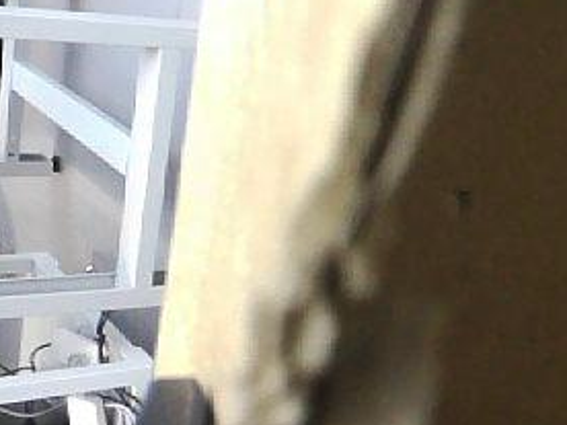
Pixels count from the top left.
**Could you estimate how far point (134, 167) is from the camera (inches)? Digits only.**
88.1

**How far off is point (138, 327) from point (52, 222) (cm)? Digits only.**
78.0

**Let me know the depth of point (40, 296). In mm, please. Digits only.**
2162

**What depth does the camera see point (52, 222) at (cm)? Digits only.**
302.9

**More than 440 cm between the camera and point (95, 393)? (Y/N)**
N.

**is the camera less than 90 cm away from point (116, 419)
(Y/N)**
N.

